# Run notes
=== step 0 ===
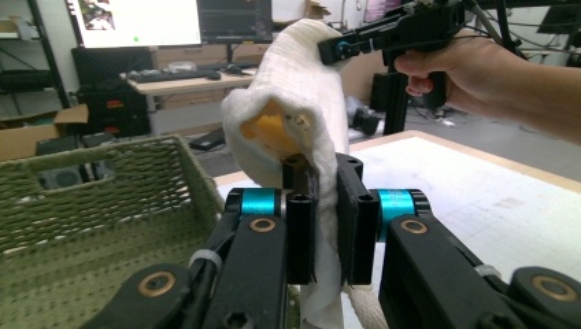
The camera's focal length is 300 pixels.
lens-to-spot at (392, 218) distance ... 80 millimetres
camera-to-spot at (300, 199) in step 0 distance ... 83 millimetres
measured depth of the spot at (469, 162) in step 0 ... 622 millimetres
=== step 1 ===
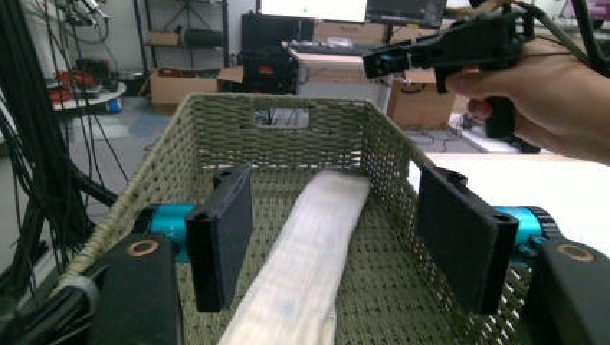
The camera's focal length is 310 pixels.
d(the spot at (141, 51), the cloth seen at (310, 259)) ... 2997 millimetres
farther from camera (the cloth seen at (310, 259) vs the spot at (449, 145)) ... The spot at (449, 145)
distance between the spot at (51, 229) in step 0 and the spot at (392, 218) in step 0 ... 448 millimetres
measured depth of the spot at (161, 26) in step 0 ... 1572 millimetres
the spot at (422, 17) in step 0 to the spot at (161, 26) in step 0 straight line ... 1650 millimetres
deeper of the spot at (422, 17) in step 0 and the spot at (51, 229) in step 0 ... The spot at (51, 229) in step 0
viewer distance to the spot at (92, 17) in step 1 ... 2320 millimetres
